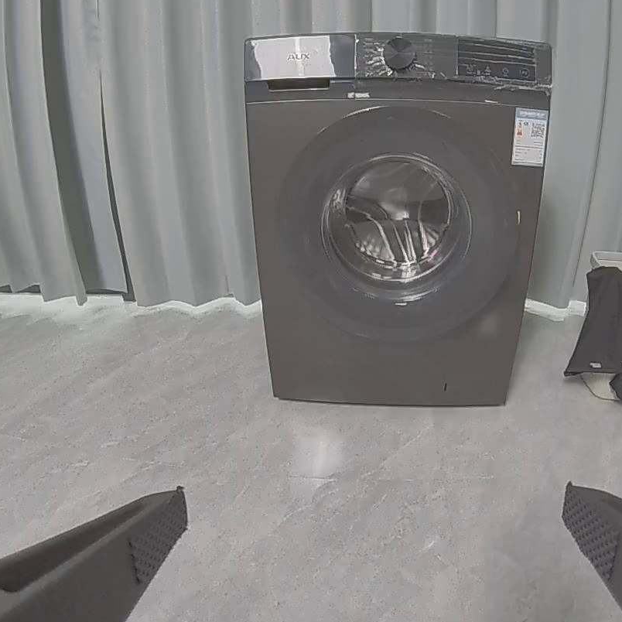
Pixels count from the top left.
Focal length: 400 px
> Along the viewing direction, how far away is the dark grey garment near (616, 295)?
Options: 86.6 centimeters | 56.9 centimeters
86.6 centimeters
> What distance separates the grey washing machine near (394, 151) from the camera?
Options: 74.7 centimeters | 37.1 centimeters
74.7 centimeters
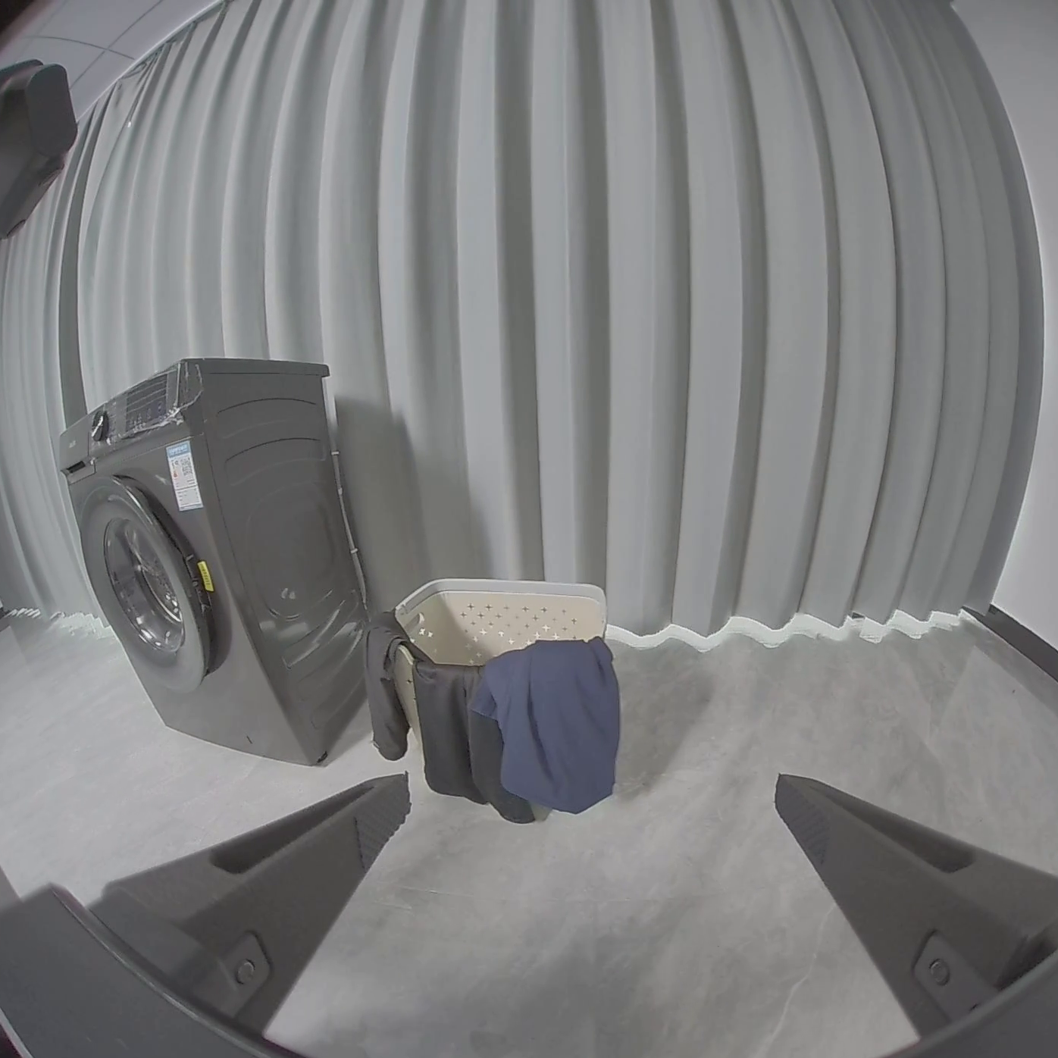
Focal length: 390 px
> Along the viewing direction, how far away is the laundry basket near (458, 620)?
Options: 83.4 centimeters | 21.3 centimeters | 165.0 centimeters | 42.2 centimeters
83.4 centimeters
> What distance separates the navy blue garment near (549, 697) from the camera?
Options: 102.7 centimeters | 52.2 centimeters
52.2 centimeters
